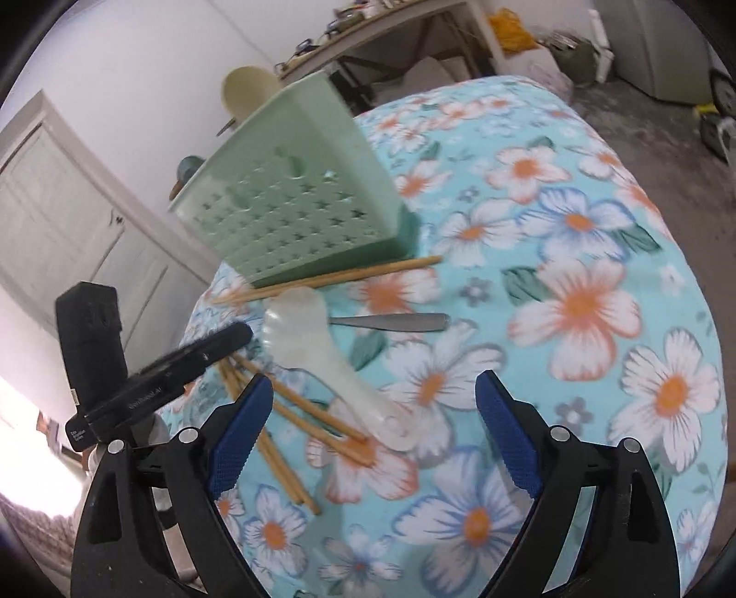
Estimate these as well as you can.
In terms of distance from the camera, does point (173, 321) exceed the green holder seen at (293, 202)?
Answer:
Yes.
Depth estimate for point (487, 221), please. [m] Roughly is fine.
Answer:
Somewhere near 0.18 meters.
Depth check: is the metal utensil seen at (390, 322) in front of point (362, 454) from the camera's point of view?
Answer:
No.
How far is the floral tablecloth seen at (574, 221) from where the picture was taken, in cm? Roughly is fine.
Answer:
About 13 centimeters.
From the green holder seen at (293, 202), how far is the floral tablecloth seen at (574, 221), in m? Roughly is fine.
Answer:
My estimate is 0.18 meters.
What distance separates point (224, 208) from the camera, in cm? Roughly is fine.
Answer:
About 19 centimeters from the camera.
